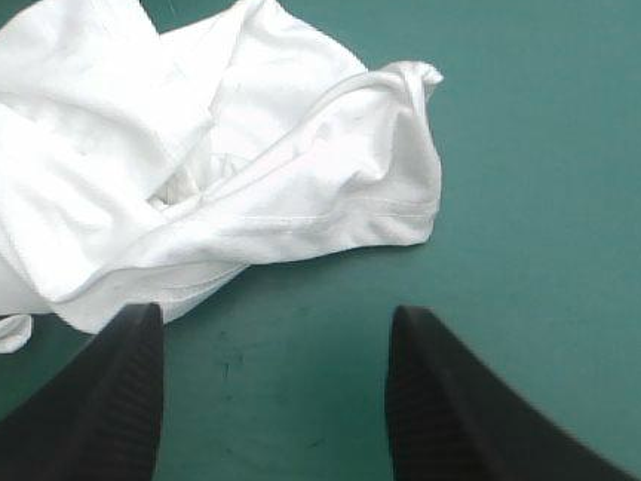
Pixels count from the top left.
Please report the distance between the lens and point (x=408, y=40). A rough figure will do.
0.33 meters

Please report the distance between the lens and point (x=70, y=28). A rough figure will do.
0.29 meters

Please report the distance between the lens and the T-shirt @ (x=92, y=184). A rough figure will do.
0.27 meters

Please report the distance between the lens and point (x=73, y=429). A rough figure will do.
0.08 meters

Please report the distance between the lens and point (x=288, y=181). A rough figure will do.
0.25 meters

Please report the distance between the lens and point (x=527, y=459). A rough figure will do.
0.08 meters

